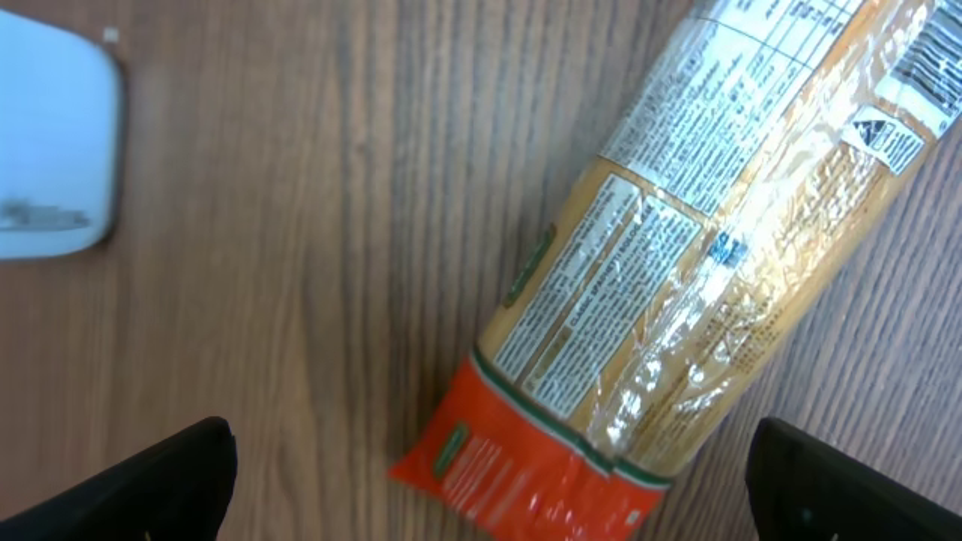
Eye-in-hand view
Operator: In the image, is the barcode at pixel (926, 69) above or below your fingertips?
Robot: above
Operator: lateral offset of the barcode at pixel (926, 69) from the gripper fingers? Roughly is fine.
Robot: right 0.12 metres
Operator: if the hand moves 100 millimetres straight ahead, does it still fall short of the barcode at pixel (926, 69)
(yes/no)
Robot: no
